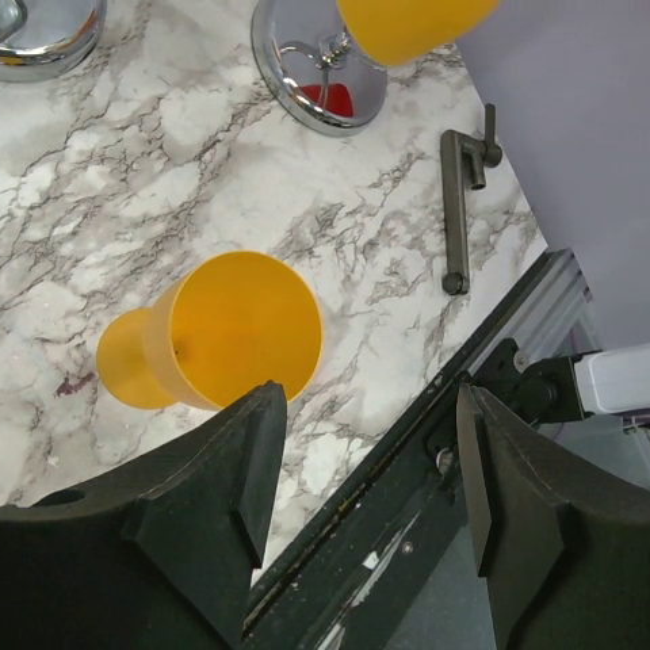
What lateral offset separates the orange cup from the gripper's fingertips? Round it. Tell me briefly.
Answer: 9 cm to the left, roughly.
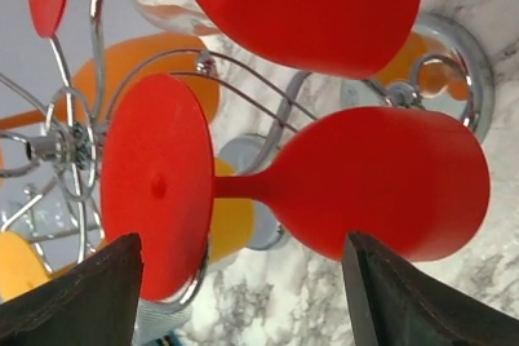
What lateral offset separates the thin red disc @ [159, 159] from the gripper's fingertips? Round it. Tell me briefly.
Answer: 3 cm to the left, roughly.
